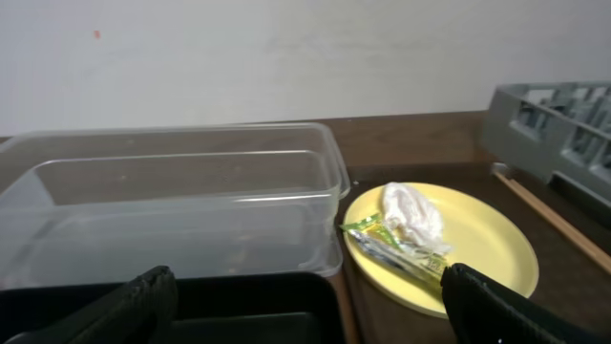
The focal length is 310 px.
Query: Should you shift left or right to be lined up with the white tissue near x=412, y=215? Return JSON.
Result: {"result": "right"}
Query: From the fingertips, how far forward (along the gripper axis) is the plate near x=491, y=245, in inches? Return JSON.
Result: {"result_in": 7.5}
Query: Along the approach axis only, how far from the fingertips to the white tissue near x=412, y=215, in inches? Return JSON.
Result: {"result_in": 8.3}
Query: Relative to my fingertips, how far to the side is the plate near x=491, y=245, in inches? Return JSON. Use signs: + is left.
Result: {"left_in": -7.7}
